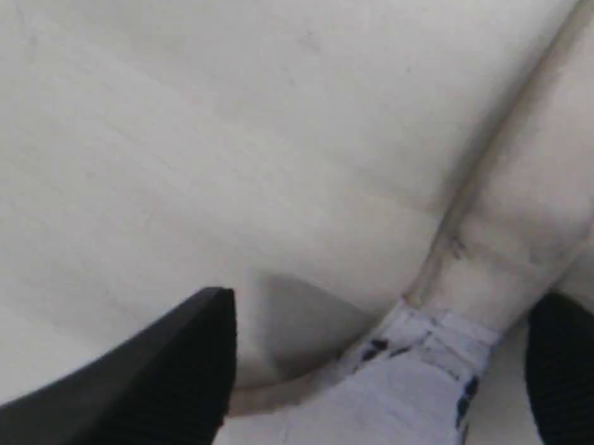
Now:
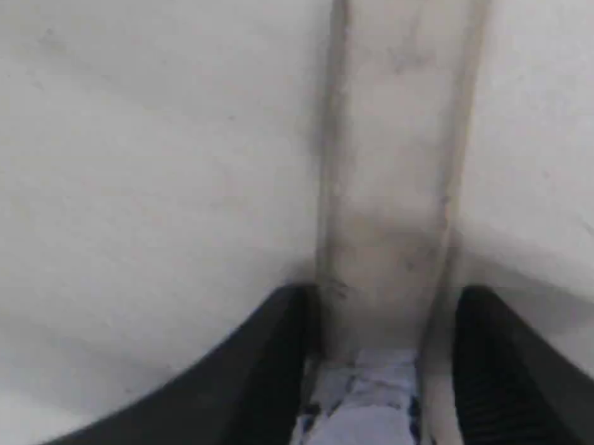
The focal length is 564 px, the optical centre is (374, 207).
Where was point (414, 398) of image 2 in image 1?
moved
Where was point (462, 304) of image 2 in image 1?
on the gripper
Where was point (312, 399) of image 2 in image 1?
moved
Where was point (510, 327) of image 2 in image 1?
on the gripper
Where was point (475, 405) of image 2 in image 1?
on the gripper
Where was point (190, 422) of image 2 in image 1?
on the gripper
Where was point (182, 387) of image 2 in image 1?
on the gripper
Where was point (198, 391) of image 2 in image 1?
on the gripper
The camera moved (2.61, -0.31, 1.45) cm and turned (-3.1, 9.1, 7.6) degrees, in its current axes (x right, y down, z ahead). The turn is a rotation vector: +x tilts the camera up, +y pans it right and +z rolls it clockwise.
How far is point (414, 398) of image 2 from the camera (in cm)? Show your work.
In image 1: it moved, so can't triangulate
Estimated depth: about 11.0 cm
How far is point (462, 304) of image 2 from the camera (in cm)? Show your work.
In image 1: it moves with the camera, so can't triangulate
Estimated depth: about 11.0 cm
